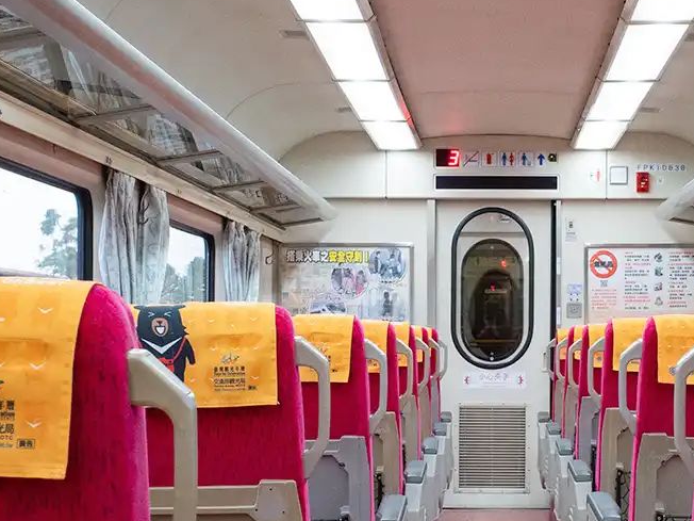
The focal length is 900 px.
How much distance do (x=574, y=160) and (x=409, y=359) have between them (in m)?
4.14

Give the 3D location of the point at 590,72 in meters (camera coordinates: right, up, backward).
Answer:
(1.87, 1.43, -6.78)

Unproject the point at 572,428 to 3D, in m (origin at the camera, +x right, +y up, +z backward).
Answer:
(1.62, -1.21, -6.21)

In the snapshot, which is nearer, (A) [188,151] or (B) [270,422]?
(B) [270,422]

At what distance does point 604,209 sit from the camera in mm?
8593

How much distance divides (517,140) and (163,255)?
12.2ft

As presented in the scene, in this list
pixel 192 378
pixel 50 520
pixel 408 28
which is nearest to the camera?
pixel 50 520

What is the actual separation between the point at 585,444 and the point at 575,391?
0.75m

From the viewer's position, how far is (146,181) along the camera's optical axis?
6660 mm

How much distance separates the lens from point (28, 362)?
105 centimetres

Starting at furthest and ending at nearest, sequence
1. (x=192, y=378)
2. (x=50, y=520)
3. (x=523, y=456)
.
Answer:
(x=523, y=456) > (x=192, y=378) > (x=50, y=520)

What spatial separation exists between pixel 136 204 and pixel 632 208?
4.64 metres

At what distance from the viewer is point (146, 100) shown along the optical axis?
181 inches

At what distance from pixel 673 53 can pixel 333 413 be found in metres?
4.24

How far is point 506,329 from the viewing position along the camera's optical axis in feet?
28.5

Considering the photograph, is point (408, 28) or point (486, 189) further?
point (486, 189)

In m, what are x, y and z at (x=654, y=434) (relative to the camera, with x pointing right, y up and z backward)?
(0.97, -0.55, -2.68)

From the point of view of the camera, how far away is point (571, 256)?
8.51 m

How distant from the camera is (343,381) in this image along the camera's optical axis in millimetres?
2935

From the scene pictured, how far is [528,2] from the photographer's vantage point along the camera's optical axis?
5.53 meters

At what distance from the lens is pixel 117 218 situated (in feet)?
20.6

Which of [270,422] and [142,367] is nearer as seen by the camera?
[142,367]

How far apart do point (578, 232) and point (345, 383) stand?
609 cm
